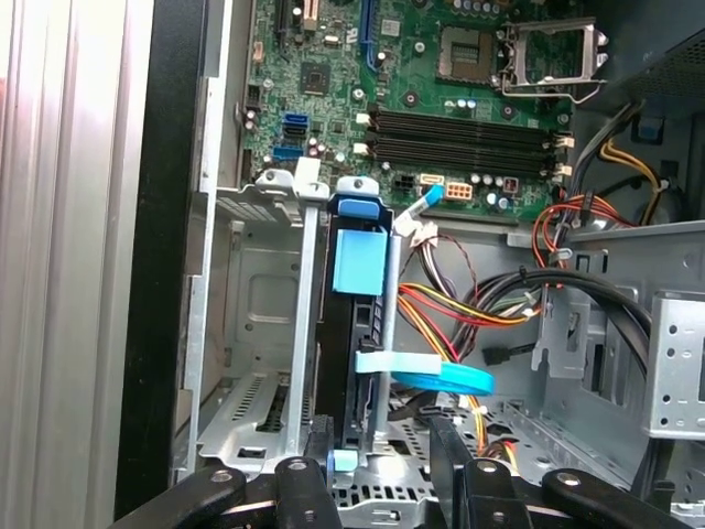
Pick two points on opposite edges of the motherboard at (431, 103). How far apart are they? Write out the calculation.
Actual span: about 24.1 cm
Endpoints: (246, 91), (569, 113)
Span in pixels = sqrt((569 - 246)^2 + (113 - 91)^2) = 324 px
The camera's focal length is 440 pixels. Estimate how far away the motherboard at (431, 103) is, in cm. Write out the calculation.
Distance = focal length * actual span / span in pixels = 440 * 24.1 / 324 = 32.7 cm
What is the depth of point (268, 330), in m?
0.33
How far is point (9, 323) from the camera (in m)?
0.32
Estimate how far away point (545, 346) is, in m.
0.29
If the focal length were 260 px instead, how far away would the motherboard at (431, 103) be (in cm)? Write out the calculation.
Distance = focal length * actual span / span in pixels = 260 * 24.1 / 324 = 19.3 cm
